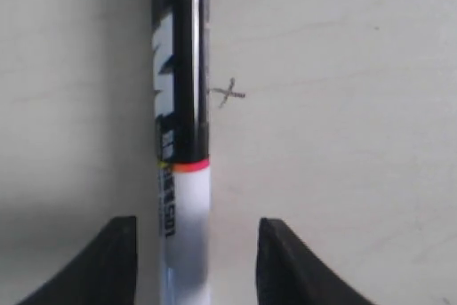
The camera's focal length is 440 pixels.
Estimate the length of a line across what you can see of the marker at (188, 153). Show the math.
True size ≈ 1.3 cm
Edge pixels: (157, 153), (208, 153)
Size in the image = 208 - 157 = 51 px
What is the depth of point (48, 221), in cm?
13.3
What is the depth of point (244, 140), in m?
0.129
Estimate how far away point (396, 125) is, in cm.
13.0
